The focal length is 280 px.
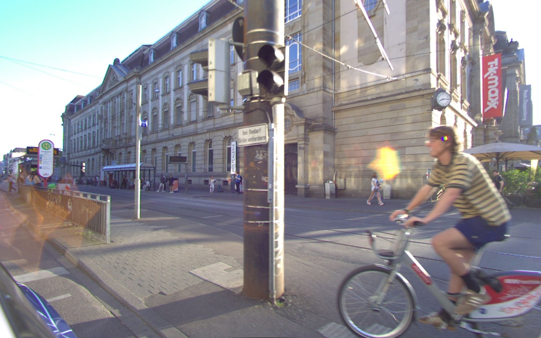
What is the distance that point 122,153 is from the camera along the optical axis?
45.7 metres

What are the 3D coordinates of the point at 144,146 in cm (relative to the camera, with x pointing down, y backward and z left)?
(-312, -4134, 1797)

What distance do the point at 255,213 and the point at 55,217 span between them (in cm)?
729

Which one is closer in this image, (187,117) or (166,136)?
(187,117)

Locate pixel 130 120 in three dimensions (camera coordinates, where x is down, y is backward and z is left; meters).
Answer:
(-7.30, -44.91, 21.76)

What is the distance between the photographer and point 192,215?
11.9 meters

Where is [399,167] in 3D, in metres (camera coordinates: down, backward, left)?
(-0.02, -17.31, -8.19)

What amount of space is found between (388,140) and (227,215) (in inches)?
459

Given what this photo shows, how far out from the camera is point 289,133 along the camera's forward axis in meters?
20.9

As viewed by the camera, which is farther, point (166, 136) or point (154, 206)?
point (166, 136)

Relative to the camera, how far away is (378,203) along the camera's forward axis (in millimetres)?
14799

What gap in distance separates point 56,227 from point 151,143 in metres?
34.1

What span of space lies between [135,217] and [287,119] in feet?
45.6

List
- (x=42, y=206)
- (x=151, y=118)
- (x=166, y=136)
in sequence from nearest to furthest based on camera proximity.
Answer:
(x=42, y=206) < (x=166, y=136) < (x=151, y=118)

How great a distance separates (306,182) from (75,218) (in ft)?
48.7

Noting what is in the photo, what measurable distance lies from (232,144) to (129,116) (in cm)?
2751

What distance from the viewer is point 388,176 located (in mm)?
17522

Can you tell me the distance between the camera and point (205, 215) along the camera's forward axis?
11.9 meters

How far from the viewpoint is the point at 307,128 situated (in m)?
20.3

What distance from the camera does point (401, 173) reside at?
1715 centimetres

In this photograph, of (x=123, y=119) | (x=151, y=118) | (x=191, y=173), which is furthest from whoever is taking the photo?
(x=123, y=119)

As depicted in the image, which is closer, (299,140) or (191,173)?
(299,140)

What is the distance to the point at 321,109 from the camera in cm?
1974
